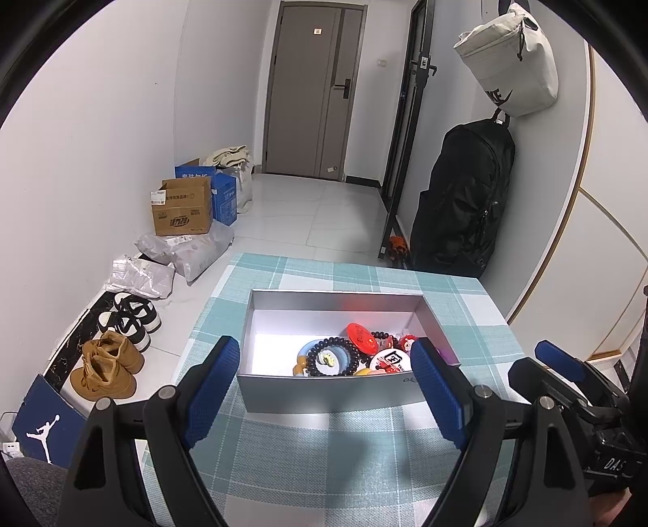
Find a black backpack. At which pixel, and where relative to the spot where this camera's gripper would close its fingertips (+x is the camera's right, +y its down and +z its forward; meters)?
(466, 203), offset (0.314, -0.196, 0.337)

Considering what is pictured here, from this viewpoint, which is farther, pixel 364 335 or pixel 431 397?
pixel 364 335

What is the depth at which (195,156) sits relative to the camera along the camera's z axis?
121.7 cm

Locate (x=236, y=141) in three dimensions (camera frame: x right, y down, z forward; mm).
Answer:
(-718, -1114, 1752)

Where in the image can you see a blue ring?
[306,350]

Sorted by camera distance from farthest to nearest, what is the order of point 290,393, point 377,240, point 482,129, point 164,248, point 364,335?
point 377,240, point 164,248, point 482,129, point 364,335, point 290,393

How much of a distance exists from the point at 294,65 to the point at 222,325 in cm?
253.8

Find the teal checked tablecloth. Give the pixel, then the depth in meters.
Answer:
(324, 454), 0.165 meters

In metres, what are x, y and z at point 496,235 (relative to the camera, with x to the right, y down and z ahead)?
(0.438, -0.103, 0.516)

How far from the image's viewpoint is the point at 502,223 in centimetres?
48.9

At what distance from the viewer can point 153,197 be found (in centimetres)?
84.2

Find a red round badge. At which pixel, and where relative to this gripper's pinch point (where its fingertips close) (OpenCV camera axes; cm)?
(361,335), offset (4.0, 2.5, 12.0)

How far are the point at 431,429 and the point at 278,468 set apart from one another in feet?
0.464

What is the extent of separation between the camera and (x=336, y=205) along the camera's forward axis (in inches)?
72.19

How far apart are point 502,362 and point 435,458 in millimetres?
171

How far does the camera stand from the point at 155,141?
82.5cm

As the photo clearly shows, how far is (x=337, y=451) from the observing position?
0.169 meters

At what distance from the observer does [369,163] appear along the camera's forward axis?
2.289 meters

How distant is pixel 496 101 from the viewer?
1.134ft

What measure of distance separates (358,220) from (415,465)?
63.13 inches

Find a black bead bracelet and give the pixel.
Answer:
(333, 357)

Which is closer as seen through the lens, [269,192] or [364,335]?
[364,335]

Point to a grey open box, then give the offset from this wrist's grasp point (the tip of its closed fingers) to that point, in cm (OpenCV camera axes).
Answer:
(324, 391), offset (0.1, 4.9, 3.8)
